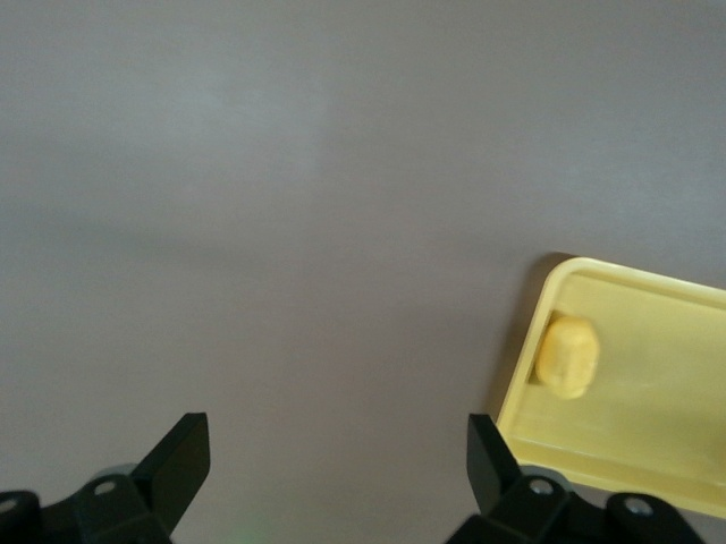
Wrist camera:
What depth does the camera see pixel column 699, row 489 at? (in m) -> 0.523
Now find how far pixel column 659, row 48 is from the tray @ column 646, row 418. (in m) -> 0.406
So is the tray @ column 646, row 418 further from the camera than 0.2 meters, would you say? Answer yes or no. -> Yes.
